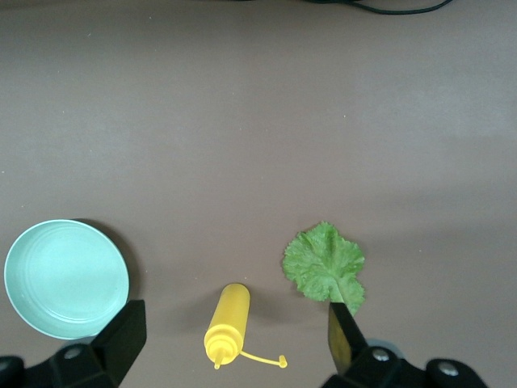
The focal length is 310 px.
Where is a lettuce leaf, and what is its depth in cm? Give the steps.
Pixel: (323, 264)
Edge pixels: (292, 240), (364, 295)
Span in pixels = sqrt((364 - 292)^2 + (295 - 240)^2) = 91 px
Actual span ≈ 14.6 cm
Distance from the camera = focal length * actual span / span in pixels = 310 * 14.6 / 91 = 49.7 cm
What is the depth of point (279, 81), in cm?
47.0
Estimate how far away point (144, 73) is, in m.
0.474
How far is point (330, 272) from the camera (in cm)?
49.0
